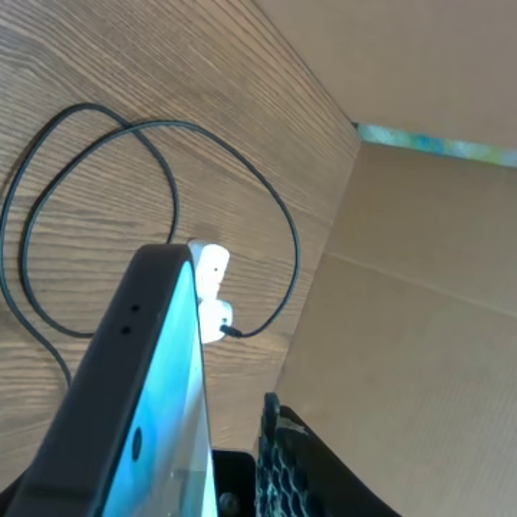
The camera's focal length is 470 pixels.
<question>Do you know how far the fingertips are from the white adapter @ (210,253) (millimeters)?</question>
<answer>422</answer>
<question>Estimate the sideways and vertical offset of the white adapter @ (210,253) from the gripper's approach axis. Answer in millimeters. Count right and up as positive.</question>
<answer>[14, -149]</answer>
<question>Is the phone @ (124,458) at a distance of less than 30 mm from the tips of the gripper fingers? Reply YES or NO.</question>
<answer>NO</answer>
